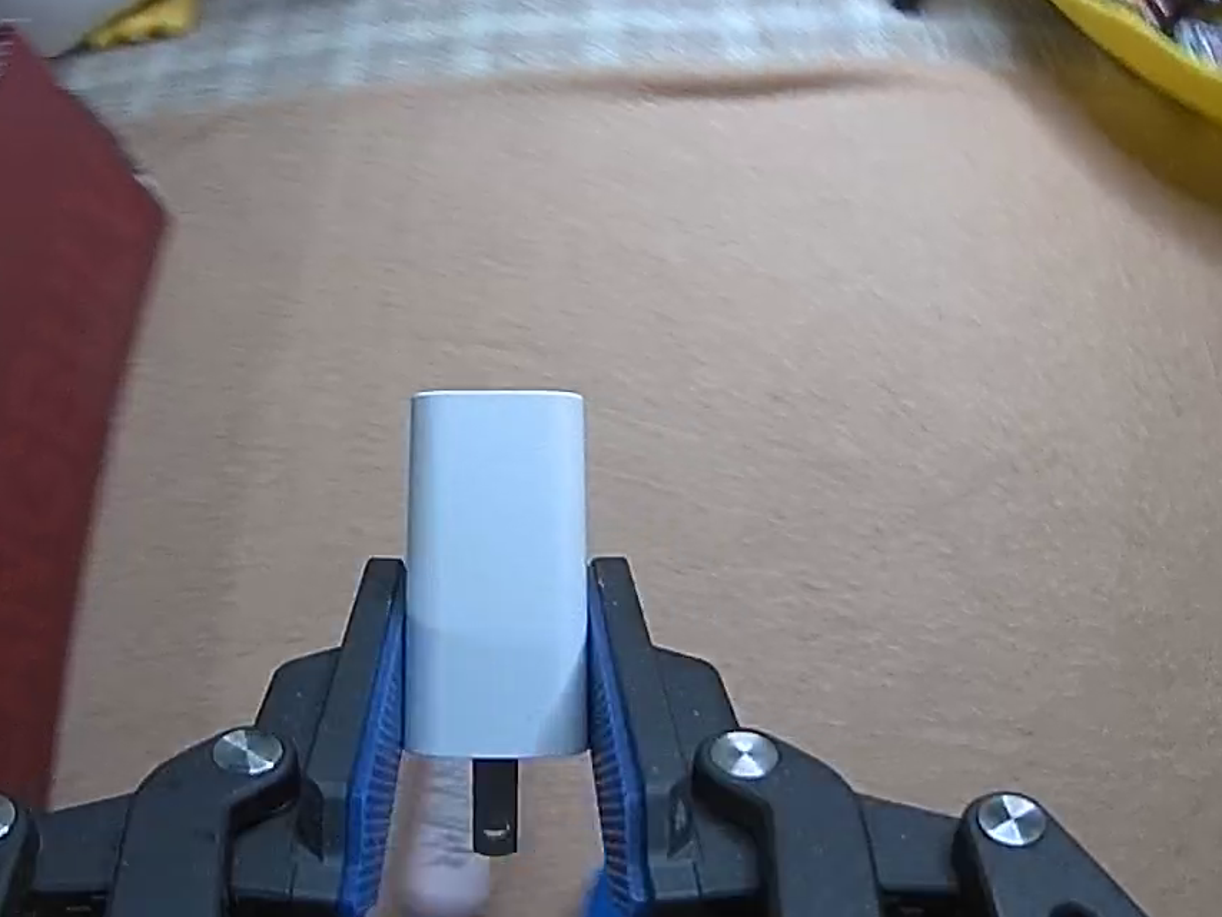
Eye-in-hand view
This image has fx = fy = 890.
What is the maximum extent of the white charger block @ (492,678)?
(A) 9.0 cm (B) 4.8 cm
B
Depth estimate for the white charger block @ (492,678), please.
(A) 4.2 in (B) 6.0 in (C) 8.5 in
A
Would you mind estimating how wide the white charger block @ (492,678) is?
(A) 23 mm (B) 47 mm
A
